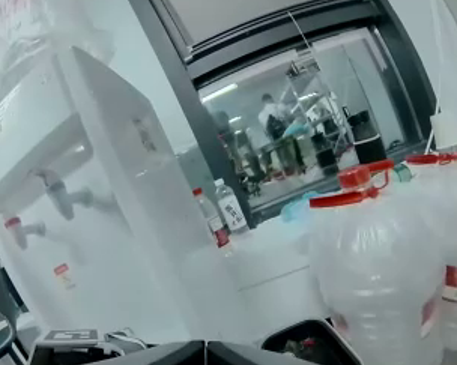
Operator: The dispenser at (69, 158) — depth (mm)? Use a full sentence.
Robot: The z-distance from the camera to the dispenser at (69, 158) is 273 millimeters.
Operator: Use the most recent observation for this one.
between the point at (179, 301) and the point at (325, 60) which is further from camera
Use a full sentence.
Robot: Ranking the point at (179, 301) and the point at (325, 60) by depth, the farther comes out as the point at (325, 60).
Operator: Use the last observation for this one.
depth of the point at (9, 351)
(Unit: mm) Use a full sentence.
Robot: The distance from the camera to the point at (9, 351) is 478 millimeters.
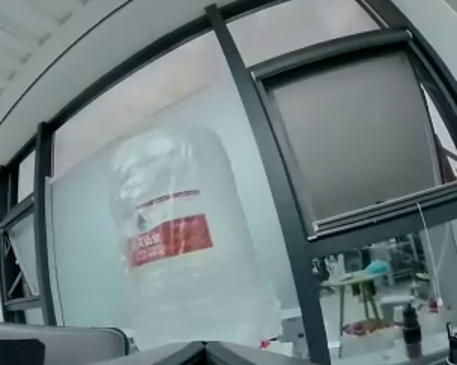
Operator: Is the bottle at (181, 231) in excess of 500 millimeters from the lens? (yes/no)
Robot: no
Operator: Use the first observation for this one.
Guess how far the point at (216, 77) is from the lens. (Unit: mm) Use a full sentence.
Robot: The range from the camera to the point at (216, 77) is 917 millimeters.
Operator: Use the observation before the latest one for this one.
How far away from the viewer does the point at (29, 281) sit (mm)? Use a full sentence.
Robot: The z-distance from the camera to the point at (29, 281) is 266 millimeters.
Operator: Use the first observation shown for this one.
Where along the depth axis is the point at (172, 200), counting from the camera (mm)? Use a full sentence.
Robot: Seen from the camera, the point at (172, 200) lies at a depth of 357 millimeters.
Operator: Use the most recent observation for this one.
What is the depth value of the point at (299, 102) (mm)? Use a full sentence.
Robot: The distance between the lens and the point at (299, 102) is 1078 millimeters.
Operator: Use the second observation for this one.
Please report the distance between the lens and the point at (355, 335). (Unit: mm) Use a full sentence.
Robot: Seen from the camera, the point at (355, 335) lies at a depth of 843 millimeters.
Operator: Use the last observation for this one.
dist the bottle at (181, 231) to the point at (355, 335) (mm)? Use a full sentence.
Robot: From the bottle at (181, 231) to the point at (355, 335) it is 1058 millimeters.
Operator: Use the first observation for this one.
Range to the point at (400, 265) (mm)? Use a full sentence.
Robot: The point at (400, 265) has a depth from the camera of 324 millimeters.
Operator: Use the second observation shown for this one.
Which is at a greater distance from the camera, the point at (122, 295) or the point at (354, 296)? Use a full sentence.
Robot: Of the point at (122, 295) and the point at (354, 296), the more remote from the camera is the point at (122, 295).
